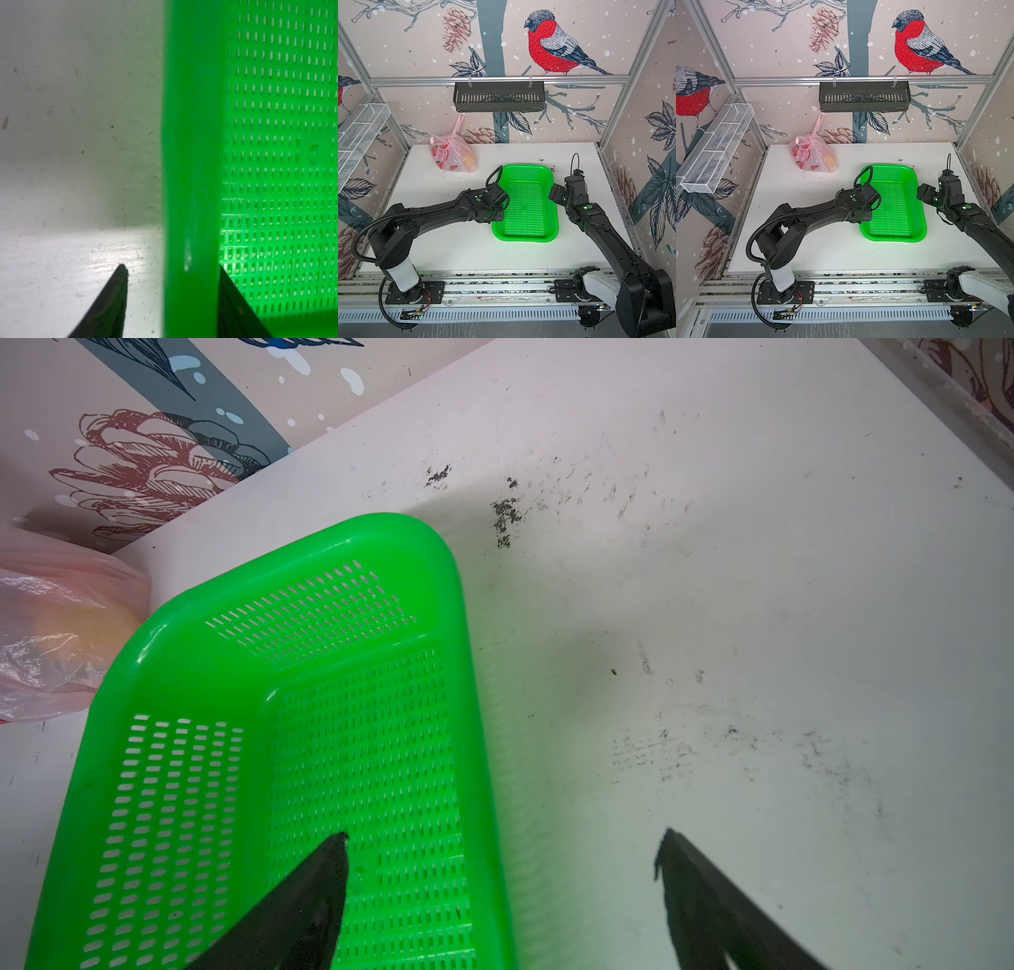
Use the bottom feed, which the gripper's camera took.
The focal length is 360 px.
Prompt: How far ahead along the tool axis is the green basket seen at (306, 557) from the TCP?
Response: Around 16.3 cm

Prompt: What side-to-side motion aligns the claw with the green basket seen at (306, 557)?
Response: 12.2 cm left

